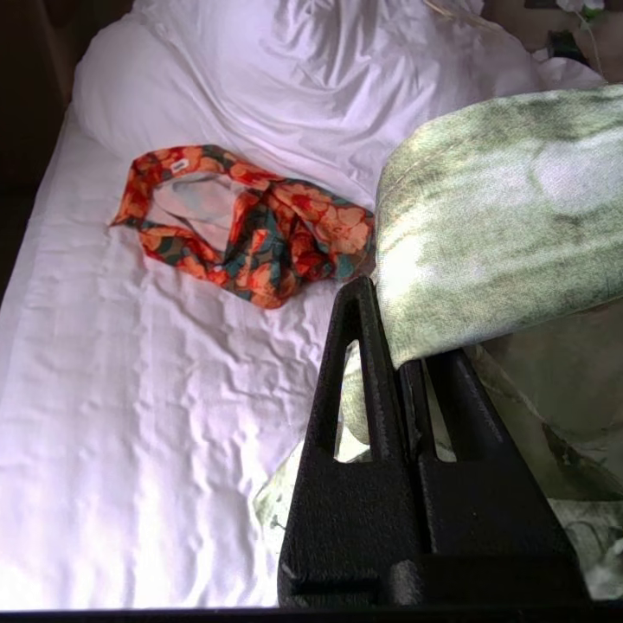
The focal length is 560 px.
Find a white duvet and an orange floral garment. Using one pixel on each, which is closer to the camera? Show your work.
White duvet: pixel (144, 396), depth: about 75.4 cm
Orange floral garment: pixel (302, 232), depth: about 87.8 cm
Comparison: 75.4 < 87.8
Closer: white duvet
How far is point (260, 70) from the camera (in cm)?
90.2
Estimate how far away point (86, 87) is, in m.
1.090
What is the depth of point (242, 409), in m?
0.754
